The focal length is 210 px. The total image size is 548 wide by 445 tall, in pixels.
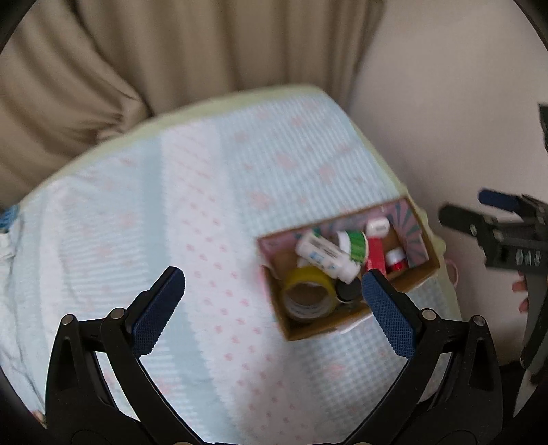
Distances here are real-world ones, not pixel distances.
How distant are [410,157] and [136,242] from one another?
2.776 ft

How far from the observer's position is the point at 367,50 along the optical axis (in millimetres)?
559

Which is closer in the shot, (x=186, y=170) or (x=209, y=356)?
(x=209, y=356)

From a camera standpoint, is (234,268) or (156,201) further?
(156,201)

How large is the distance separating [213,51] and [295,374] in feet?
2.879

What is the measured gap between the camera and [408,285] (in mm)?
289

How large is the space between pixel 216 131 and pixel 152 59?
1.130 feet

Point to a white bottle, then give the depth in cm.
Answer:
(325, 255), 31.6 cm

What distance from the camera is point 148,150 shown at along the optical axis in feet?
1.740

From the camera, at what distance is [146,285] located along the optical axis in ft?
1.204

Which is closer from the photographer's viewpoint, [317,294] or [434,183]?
[317,294]

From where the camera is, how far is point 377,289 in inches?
3.62

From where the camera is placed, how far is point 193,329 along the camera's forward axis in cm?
33.4

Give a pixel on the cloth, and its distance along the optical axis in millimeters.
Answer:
(171, 223), 435 millimeters

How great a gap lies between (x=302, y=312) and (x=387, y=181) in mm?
387

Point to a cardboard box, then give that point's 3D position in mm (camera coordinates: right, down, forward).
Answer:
[319, 330], at (64, 170, 260)

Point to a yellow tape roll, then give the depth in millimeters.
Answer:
[307, 291], 370 millimeters

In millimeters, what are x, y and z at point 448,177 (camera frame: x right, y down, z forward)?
(521, -101, 465)

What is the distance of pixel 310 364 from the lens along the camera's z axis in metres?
0.306

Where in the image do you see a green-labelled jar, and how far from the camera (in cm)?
(355, 245), 35.3 cm

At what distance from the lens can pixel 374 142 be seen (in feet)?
2.481

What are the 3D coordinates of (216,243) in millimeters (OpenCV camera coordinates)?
(-117, 67, 417)
